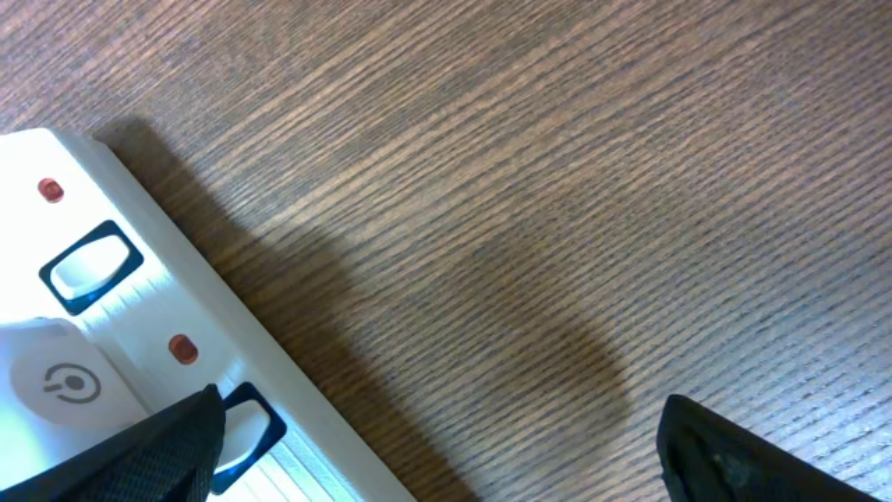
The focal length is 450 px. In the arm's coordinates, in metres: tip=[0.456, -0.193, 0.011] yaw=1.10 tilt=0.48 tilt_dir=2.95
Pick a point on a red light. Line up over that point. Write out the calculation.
Red light: at (50, 190)
Going straight down, the gripper lands at: (452, 389)
Offset right in the picture ≈ -0.097 m
Offset up in the picture ≈ 0.049 m
Picture right, in the arm's axes = (cos(yaw), sin(yaw)) = (cos(1.10), sin(1.10)) = (0.454, 0.891)
Picture up, in the arm's axes = (-sin(yaw), cos(yaw)) = (-0.891, 0.454)
Move = offset right × picture right + offset up × picture up = -0.097 × (0.454, 0.891) + 0.049 × (-0.891, 0.454) = (-0.088, -0.064) m
New position = tip + move = (0.456, -0.193) + (-0.088, -0.064) = (0.368, -0.257) m
Length of the move = √((-0.088)² + (-0.064)²) = 0.109 m
Lined up to begin with (within 0.02 m)? 0.109 ≥ 0.02, so no
